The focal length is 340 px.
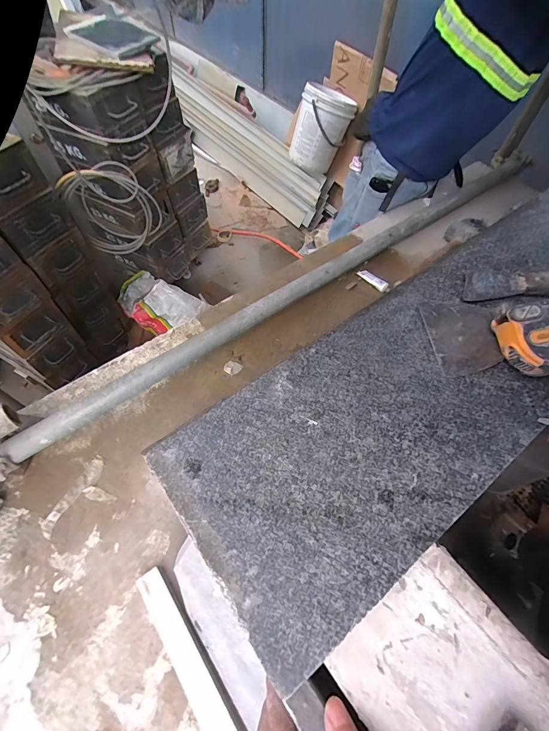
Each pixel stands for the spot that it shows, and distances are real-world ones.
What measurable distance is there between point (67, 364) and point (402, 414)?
1497 mm

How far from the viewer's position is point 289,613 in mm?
242

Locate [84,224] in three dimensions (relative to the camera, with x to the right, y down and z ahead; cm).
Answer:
(-85.8, -63.4, 152.9)

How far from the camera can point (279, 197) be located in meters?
2.400

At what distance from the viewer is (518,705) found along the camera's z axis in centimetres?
23.8

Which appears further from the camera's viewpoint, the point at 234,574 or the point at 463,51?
the point at 463,51

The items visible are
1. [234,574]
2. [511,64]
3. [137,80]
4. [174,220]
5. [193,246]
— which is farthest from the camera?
[193,246]

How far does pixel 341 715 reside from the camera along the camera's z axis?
227mm

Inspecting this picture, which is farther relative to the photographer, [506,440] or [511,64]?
[511,64]

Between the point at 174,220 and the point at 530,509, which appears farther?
the point at 174,220

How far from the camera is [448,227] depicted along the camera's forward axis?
109.2 cm

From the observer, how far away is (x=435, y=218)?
1.088 m

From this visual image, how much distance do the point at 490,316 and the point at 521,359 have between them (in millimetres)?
70

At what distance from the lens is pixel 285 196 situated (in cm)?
237.3

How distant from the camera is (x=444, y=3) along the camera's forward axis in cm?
85.6

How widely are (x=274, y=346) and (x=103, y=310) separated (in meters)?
1.018

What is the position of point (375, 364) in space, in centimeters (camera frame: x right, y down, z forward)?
(10.5, -0.2, 35.2)

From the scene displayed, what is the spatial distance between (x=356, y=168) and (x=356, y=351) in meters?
1.071

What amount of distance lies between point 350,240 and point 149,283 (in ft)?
3.885

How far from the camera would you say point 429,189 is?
3.741 ft

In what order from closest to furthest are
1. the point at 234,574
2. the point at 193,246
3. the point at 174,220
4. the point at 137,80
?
the point at 234,574 < the point at 137,80 < the point at 174,220 < the point at 193,246

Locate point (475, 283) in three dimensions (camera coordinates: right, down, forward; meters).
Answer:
(0.238, -0.097, 0.403)

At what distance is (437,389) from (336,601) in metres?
0.209
